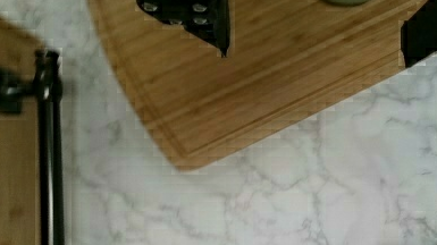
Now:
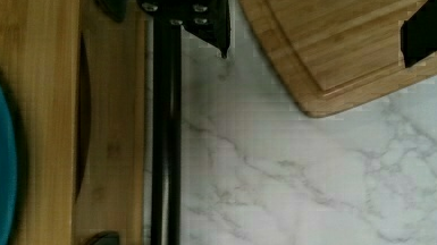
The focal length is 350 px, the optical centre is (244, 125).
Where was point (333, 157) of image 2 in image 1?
[200, 200]
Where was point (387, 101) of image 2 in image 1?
[240, 155]
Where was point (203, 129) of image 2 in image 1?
[98, 185]
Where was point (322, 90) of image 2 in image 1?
[187, 152]
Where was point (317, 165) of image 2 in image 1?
[188, 207]
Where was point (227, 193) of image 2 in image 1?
[119, 233]
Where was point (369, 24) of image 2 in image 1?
[220, 98]
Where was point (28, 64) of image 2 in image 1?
out of view
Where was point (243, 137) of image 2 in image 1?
[130, 189]
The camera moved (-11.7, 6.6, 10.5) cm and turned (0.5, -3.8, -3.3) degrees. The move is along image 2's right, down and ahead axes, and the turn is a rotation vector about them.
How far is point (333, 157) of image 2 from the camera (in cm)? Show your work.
Same point in image 1: (200, 200)
Lens distortion: small
Corrected for the turn = (200, 200) rotated by (-0.5, 3.8, 3.3) degrees = (219, 201)
Parallax in x = 219 - 333 = -114 px
Pixels from centre = 219 - 244 = -25 px
Depth = (focal length · move right - pixels from centre · move ahead) / parallax = (350 · (-11.7) - (-25) · 10.5) / (-114) = (-4095 - (-262.5)) / (-114) = -3832.5 / (-114) = 33.6 cm
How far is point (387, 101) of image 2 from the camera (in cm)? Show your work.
Same point in image 1: (240, 155)
Lens distortion: small
Corrected for the turn = (240, 155) rotated by (-0.5, 3.8, 3.3) degrees = (261, 159)
Parallax in x = 261 - 387 = -126 px
Pixels from centre = 261 - 244 = 17 px
Depth = (focal length · move right - pixels from centre · move ahead) / parallax = (350 · (-11.7) - 17 · 10.5) / (-126) = (-4095 - 178.5) / (-126) = -4273.5 / (-126) = 33.9 cm
